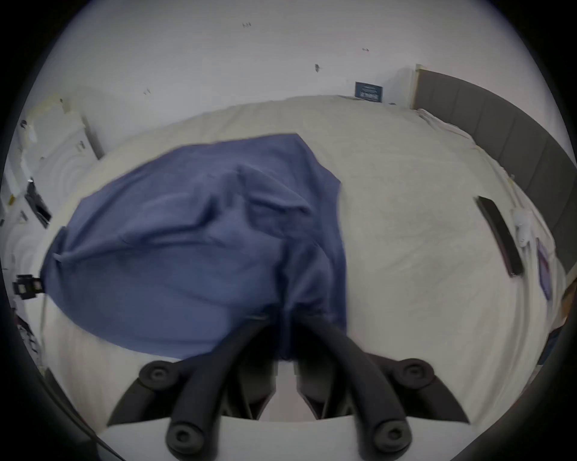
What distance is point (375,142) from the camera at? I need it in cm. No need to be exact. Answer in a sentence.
From where the picture was taken, point (375,142) is about 27 cm away.
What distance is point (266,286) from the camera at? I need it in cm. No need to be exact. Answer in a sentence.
From where the picture was taken, point (266,286) is about 12 cm away.
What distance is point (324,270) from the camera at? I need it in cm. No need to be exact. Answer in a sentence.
From where the picture was taken, point (324,270) is about 12 cm away.
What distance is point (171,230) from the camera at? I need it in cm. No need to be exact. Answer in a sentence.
From where the picture was taken, point (171,230) is about 15 cm away.
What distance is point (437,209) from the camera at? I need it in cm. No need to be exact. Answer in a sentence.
From where the picture was taken, point (437,209) is about 17 cm away.
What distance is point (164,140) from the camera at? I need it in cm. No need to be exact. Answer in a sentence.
From where the picture was taken, point (164,140) is about 41 cm away.
